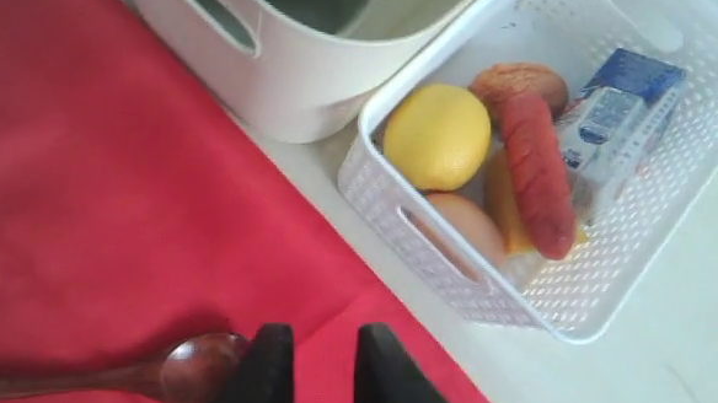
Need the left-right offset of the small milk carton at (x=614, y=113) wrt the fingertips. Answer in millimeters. right 167mm
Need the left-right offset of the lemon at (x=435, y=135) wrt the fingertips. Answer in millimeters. right 61mm
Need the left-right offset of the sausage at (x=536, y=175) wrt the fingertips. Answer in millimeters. right 113mm
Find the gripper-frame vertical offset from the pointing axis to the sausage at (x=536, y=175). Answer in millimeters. down 26mm
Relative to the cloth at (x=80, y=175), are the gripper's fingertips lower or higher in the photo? lower
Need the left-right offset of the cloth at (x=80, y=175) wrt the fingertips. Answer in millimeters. left 126mm
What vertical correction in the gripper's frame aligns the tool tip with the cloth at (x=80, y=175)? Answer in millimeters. down 26mm
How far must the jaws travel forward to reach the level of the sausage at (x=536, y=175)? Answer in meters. approximately 0.201m
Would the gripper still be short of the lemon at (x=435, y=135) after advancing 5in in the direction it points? yes
